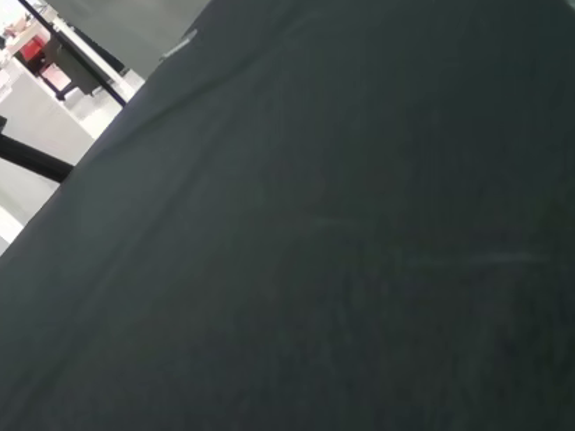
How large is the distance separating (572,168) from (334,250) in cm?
8.1

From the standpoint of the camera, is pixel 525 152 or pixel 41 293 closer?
pixel 525 152

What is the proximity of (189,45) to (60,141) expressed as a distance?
7.024 ft

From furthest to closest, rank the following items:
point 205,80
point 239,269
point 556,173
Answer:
point 205,80
point 239,269
point 556,173

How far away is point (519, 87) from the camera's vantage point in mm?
267

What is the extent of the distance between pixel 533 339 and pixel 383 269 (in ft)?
0.216

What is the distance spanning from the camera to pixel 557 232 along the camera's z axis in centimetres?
20.2

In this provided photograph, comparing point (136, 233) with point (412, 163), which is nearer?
point (412, 163)

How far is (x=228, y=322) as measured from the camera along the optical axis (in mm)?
285

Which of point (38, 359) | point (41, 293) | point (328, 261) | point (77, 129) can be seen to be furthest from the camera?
point (77, 129)

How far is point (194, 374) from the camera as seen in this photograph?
274 mm

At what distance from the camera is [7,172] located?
275.9 centimetres

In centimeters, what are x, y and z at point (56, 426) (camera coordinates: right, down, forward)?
(-8.8, 8.0, 32.2)

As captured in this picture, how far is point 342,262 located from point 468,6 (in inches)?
5.63

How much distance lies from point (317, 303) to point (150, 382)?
0.076 meters

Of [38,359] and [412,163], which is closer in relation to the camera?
[412,163]

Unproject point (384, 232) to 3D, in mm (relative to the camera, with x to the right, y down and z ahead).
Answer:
(29, 5, 257)

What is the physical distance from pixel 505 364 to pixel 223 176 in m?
0.241

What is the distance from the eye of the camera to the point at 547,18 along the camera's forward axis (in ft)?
0.949

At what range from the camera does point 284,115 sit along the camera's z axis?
412 mm

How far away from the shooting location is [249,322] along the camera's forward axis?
275mm

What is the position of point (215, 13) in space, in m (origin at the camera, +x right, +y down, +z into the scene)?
(-0.066, -0.187, 0.783)

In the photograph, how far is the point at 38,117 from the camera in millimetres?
2741
